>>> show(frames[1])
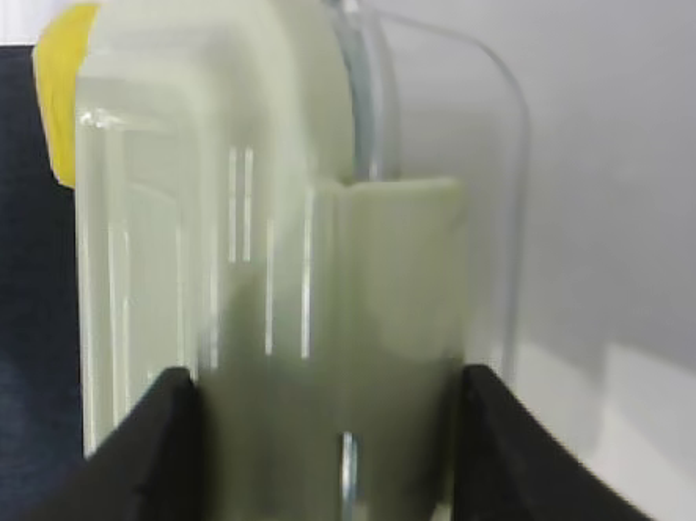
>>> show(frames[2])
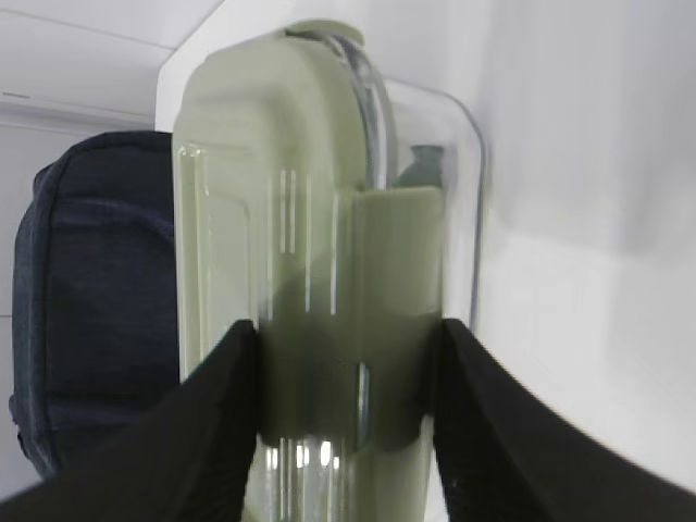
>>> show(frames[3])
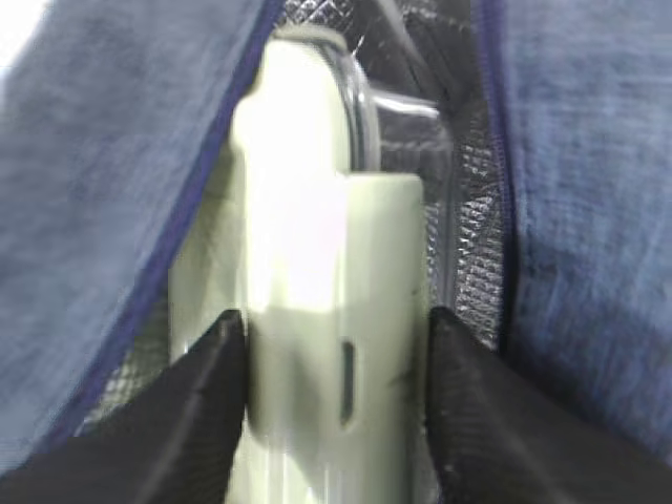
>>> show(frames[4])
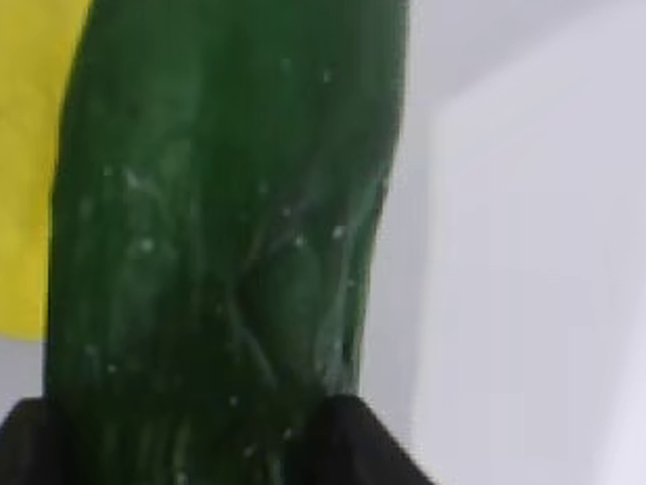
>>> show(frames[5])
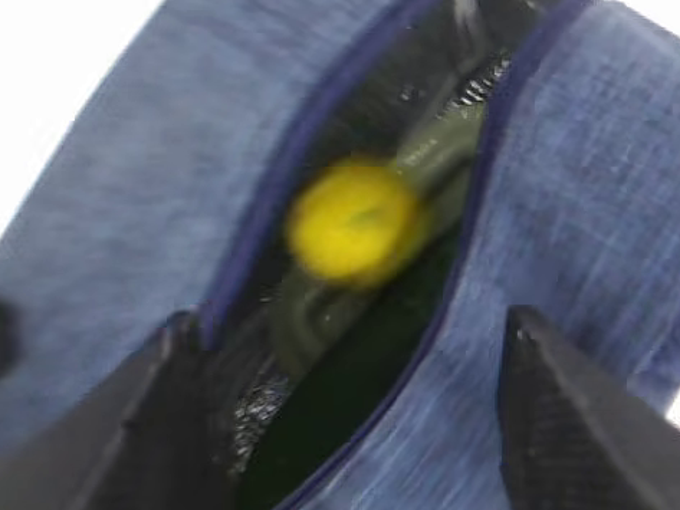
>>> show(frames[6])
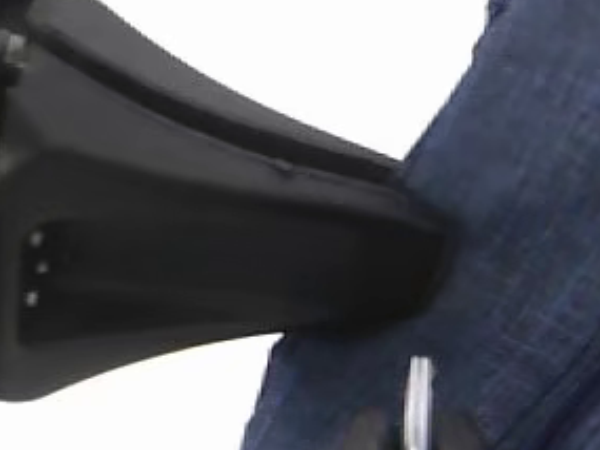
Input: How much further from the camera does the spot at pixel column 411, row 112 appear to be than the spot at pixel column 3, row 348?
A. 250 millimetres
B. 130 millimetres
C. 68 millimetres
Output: A. 250 millimetres
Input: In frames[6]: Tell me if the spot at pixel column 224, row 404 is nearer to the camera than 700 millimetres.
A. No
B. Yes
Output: B. Yes
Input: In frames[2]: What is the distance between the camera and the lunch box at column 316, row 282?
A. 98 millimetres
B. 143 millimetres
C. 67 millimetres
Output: A. 98 millimetres
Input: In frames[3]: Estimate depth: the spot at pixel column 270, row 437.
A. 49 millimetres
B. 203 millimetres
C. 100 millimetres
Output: C. 100 millimetres
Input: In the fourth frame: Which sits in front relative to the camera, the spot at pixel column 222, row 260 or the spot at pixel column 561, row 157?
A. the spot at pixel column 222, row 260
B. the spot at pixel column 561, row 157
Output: A. the spot at pixel column 222, row 260
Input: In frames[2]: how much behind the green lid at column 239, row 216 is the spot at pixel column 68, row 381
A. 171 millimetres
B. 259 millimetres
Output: A. 171 millimetres
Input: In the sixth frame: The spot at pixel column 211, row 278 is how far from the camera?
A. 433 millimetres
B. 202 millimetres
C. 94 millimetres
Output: B. 202 millimetres
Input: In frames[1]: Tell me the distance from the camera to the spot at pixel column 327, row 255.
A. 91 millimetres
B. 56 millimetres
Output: A. 91 millimetres
